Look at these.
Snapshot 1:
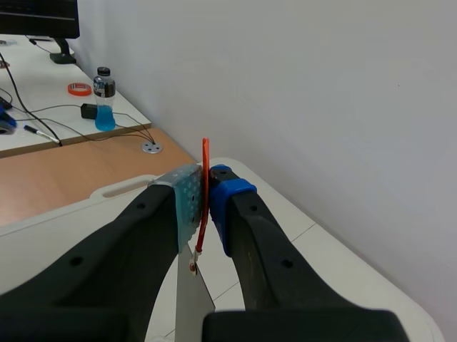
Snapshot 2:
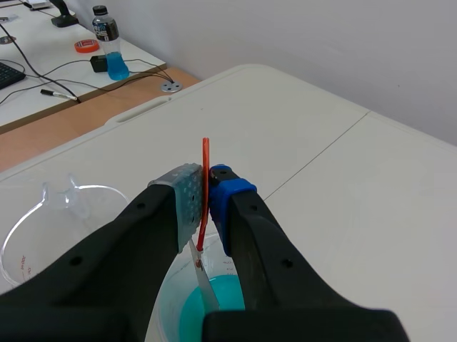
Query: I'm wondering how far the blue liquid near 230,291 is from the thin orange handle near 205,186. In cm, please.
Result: 15.4
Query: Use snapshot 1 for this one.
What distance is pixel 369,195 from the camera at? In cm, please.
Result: 61.1
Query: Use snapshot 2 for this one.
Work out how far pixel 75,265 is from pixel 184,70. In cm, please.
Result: 103.7
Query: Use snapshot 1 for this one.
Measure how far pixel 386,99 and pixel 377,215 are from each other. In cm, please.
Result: 24.9
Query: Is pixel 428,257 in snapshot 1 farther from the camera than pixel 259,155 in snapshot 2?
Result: yep
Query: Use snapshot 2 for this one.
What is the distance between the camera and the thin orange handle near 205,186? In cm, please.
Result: 12.6
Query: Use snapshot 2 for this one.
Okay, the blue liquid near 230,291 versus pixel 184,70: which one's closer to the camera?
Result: blue liquid near 230,291
